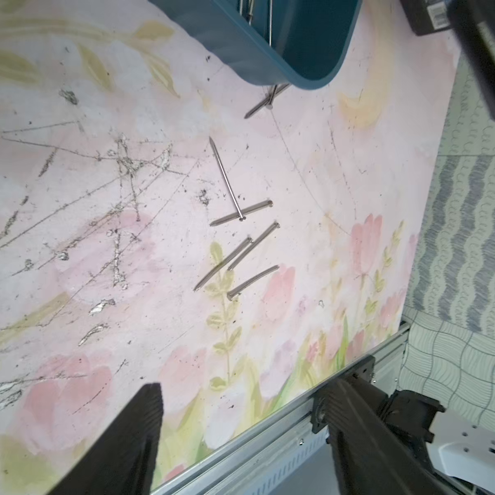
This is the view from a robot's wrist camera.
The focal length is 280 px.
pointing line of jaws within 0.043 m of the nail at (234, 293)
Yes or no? no
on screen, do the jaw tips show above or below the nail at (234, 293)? below
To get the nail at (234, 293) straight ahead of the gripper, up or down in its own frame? down
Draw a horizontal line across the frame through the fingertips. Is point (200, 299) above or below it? above
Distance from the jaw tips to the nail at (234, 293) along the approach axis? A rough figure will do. 17 cm
